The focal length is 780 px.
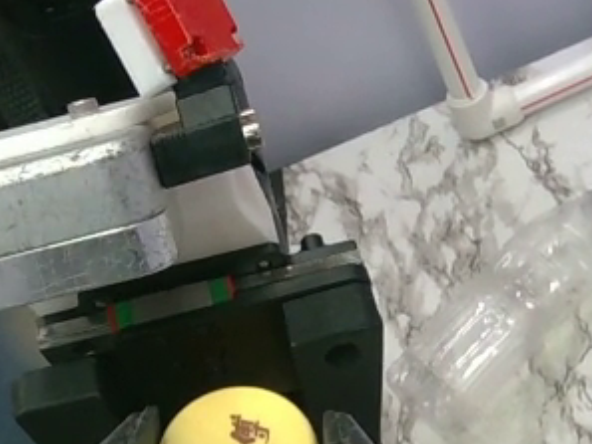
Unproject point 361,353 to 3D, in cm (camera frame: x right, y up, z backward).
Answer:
(1.5, -3.0, -17.5)

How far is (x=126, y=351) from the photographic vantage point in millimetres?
176

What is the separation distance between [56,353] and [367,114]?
0.642 m

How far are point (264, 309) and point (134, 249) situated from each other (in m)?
0.053

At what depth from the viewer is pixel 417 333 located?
580 millimetres

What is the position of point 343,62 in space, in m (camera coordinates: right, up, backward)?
(0.044, 0.145, -0.749)

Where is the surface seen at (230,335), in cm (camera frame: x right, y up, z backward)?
(-1.5, -2.7, -18.1)

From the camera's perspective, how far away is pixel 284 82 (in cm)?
75.9

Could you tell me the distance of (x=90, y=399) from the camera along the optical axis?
0.166 metres

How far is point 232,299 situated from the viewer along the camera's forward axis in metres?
0.177

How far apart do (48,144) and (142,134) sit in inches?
0.63

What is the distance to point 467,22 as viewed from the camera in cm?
73.3

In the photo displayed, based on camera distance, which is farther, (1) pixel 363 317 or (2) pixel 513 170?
(2) pixel 513 170

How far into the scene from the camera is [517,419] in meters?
0.500

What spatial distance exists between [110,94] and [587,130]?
506 mm

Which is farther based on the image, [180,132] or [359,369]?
[359,369]

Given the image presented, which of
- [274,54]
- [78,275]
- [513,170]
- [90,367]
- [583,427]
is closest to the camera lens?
[78,275]

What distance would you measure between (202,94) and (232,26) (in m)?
0.014

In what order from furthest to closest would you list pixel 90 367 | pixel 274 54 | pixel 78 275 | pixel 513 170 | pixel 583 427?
pixel 274 54, pixel 513 170, pixel 583 427, pixel 90 367, pixel 78 275

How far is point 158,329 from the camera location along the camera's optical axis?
0.573 ft

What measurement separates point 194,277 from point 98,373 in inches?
1.21

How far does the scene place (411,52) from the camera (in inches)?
29.50
